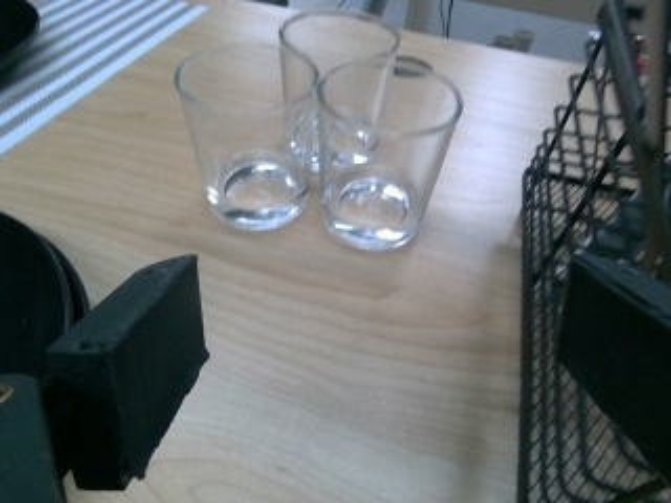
how far behind the point at column 166, row 416, depth-wise, is the point at column 145, row 225, in cm? Answer in a sentence. Answer: The gap is 20.0 centimetres.
Depth reading at the point at column 401, row 208, in cm? Tell me briefly. Answer: About 24.9 centimetres from the camera.
What's the distance to the point at column 340, row 472 from the camera position, in cm? Answer in a sentence. Answer: That's 18.8 centimetres.
Quick check: how far is the point at column 166, row 416 from the point at column 401, row 208, in cm? Tell me briefly. Answer: About 19.2 centimetres.
Compare the depth of the point at column 166, row 78 and the point at column 267, row 411. Which is farther? Answer in a sentence. Answer: The point at column 166, row 78 is the more distant one.
Let me know the depth of the point at column 277, row 187. Report lengths in cm. Answer in a sentence. Answer: It's 25.7 centimetres away.
